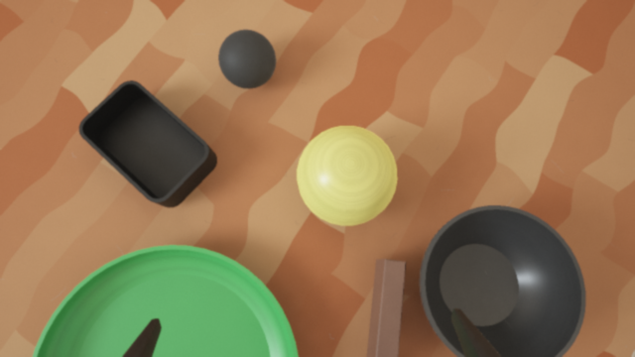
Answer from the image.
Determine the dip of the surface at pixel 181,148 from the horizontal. 0 degrees
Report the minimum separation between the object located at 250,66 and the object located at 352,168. 6.3 cm
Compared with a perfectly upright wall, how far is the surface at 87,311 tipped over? 60 degrees
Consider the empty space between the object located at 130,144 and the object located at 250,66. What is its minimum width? 4.6 cm
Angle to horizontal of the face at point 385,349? 0 degrees
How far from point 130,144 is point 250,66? 11.1 cm
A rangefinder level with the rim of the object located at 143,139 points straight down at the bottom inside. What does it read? 2.3 cm
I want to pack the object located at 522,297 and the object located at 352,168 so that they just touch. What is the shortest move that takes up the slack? 3.5 cm
